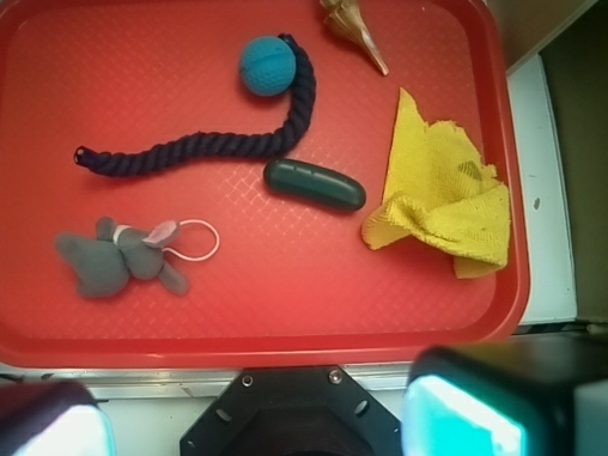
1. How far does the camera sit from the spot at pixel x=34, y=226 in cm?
26.5cm.
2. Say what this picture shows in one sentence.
A red tray holds a gray stuffed animal, a dark rope, a blue ball, a dark green oblong object, a yellow cloth and a tan pointed object, with a gripper at the bottom edge.
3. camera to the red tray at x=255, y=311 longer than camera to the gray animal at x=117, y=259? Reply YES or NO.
YES.
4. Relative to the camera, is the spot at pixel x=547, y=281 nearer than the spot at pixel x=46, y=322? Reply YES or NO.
NO.
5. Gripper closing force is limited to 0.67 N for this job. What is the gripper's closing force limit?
The closing force limit is 0.67 N.
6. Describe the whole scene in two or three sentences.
The camera looks down on a red tray with a few small items spread across it. A blue ball and a dark twisted rope lie toward the top, a gray plush animal is at the left, a dark green oblong object is near the middle, and a crumpled yellow cloth is at the right. Parts of a black gripper show along the bottom, with its blurred tips glowing pale cyan.
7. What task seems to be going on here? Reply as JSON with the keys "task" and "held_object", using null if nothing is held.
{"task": "picking up or sorting small objects on a tray", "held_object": null}
